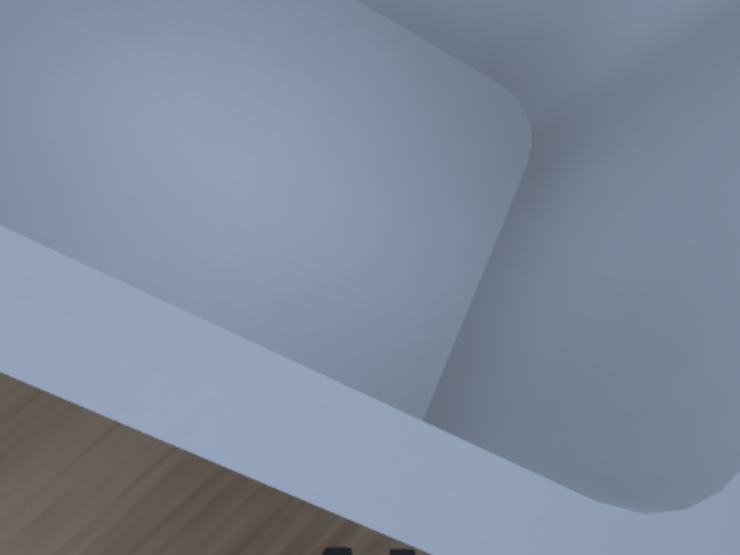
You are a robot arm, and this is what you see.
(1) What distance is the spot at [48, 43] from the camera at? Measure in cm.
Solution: 12.8 cm
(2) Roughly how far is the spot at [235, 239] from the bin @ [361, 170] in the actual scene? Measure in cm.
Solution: 2.3 cm
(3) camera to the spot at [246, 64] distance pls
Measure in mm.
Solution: 135 mm
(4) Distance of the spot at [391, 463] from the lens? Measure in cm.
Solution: 5.0 cm
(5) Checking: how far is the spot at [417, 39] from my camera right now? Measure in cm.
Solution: 14.3 cm
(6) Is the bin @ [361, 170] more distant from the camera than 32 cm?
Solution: no
